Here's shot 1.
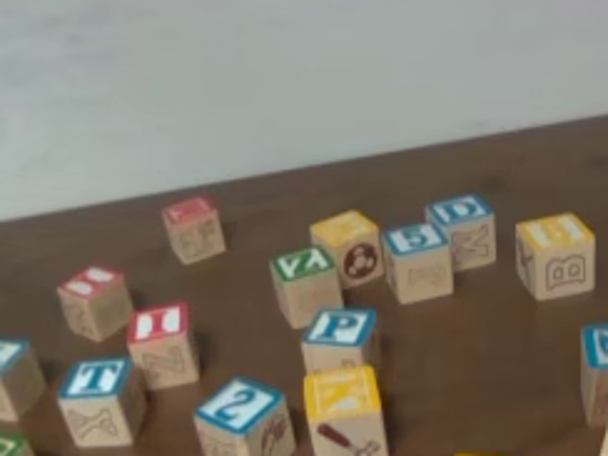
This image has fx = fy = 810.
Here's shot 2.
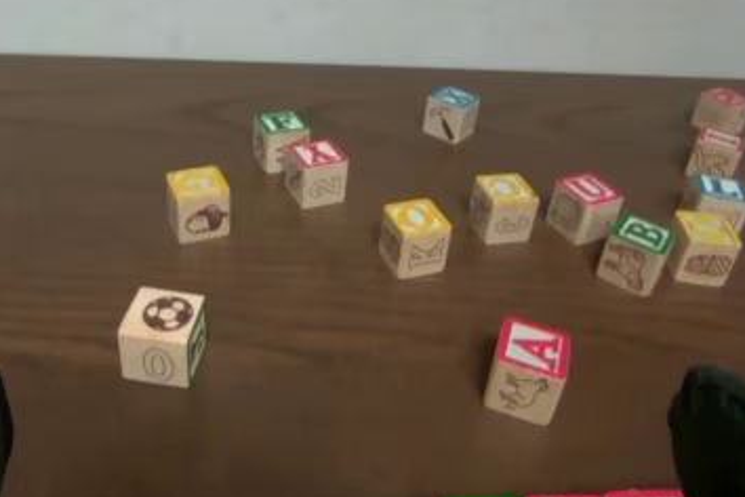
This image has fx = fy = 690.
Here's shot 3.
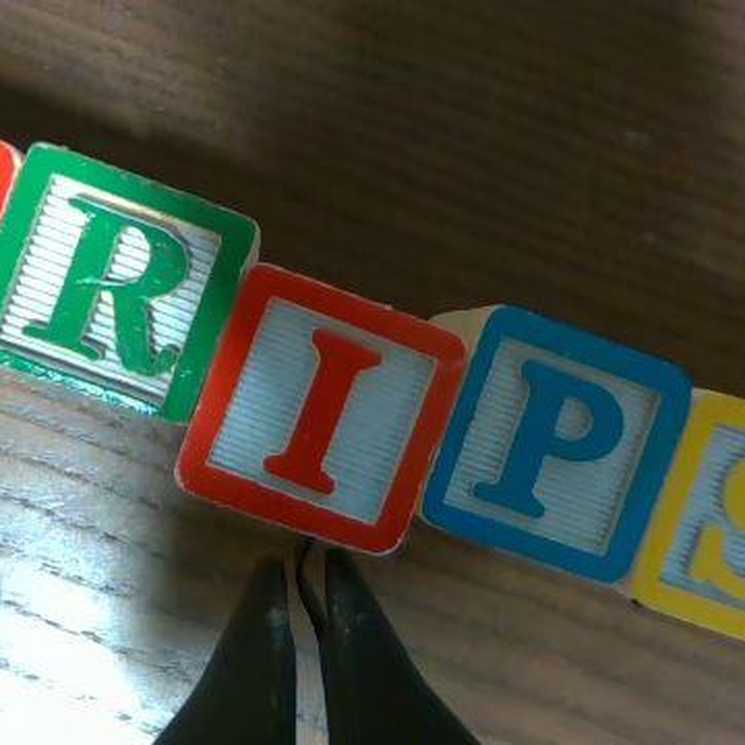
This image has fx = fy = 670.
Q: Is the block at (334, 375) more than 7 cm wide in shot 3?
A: Nope.
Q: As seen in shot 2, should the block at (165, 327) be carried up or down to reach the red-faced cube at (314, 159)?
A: up
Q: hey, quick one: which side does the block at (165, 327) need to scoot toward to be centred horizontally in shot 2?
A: right
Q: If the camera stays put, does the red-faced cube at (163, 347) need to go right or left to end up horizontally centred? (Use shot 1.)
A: right
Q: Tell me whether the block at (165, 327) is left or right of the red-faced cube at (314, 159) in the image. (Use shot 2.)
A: left
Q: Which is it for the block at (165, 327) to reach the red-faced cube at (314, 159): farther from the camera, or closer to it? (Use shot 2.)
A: farther
